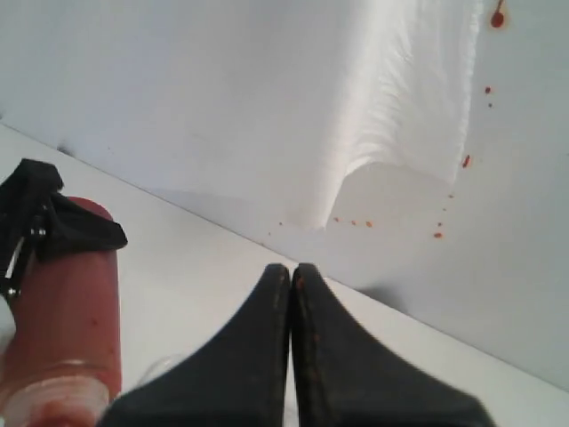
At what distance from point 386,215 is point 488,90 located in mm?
186

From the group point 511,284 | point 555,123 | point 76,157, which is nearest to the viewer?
point 555,123

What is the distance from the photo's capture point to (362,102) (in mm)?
409

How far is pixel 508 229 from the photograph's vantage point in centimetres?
46.1

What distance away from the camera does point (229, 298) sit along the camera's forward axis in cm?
58.3

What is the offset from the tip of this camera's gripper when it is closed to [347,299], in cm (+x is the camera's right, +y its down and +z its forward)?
(8.6, 11.0, 48.9)

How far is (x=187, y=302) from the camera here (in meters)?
0.568

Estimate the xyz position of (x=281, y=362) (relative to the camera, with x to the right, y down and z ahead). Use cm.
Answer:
(0.0, 2.7, 7.0)

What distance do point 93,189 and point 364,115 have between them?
50.4 cm

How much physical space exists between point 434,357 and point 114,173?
0.576 metres

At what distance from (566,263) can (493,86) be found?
0.199 m

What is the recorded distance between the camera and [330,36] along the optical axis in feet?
1.297

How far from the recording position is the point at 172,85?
587 millimetres

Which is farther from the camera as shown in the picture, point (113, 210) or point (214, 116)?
point (113, 210)

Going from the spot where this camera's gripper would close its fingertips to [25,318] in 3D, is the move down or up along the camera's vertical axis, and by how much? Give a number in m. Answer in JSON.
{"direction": "down", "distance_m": 0.039}

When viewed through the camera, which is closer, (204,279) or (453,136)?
(453,136)

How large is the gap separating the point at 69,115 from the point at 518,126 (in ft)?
2.198

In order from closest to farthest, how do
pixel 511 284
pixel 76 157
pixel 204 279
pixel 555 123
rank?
pixel 555 123 < pixel 511 284 < pixel 204 279 < pixel 76 157

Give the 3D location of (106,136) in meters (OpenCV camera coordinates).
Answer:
(-0.290, -0.097, 0.720)

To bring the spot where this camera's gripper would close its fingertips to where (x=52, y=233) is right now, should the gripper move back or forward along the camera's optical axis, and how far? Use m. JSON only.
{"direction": "forward", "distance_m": 0.160}

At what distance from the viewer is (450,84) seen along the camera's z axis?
411mm

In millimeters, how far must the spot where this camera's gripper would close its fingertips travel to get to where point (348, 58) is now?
314

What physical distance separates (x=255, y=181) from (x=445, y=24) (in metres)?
0.306

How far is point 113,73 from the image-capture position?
0.635 metres

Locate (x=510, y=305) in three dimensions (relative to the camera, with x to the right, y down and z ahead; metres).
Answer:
(0.260, 0.126, 0.507)

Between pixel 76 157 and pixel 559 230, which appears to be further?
pixel 76 157

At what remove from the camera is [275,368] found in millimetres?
67
